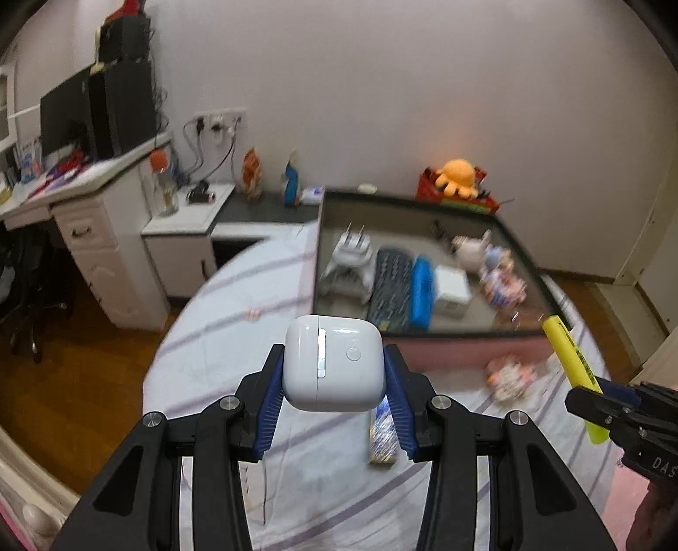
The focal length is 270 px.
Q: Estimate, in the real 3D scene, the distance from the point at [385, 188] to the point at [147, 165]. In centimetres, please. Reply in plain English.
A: Best guess: 101.8 centimetres.
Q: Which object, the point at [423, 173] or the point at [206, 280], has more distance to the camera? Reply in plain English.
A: The point at [423, 173] is further.
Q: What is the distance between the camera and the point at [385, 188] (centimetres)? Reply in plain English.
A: Maybe 118.3 centimetres.
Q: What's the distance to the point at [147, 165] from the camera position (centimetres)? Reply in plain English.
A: About 75.3 centimetres.
